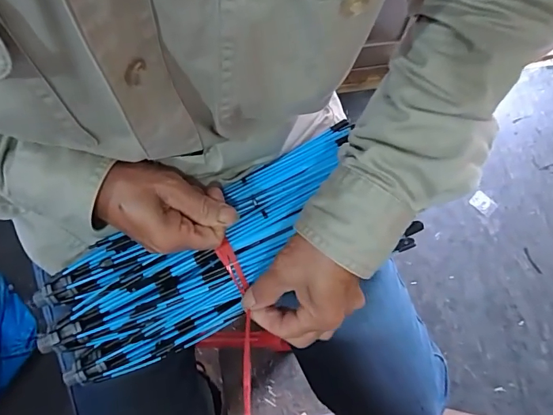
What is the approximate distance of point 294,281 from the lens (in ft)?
0.983

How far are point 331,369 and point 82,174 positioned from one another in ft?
0.994

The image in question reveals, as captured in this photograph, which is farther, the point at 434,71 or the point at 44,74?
the point at 434,71

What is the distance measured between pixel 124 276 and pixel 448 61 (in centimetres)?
28.2

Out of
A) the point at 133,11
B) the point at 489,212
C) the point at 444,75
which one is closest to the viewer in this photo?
the point at 133,11

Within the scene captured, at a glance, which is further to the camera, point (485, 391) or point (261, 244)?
point (485, 391)

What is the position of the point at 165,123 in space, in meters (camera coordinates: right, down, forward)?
(-0.063, -0.047, 0.238)

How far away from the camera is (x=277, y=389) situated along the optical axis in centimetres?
91.0

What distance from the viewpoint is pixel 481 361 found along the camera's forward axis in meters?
0.940

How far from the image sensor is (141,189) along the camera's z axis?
0.292m

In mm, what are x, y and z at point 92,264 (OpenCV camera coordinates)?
(-157, 49, 357)

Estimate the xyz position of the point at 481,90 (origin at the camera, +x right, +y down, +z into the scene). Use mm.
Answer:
(123, -71, 264)

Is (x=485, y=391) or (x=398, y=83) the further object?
(x=485, y=391)

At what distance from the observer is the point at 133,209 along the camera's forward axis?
0.956 ft

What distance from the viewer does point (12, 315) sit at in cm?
91.0

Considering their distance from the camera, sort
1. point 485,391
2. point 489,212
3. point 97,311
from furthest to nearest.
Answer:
point 489,212, point 485,391, point 97,311

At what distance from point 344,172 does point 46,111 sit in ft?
0.611

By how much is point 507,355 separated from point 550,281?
0.206 metres

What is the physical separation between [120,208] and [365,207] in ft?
0.544

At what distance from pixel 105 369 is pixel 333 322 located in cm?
19.4

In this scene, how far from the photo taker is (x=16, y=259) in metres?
0.955

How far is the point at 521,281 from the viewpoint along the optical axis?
1.014 metres

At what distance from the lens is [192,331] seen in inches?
13.96
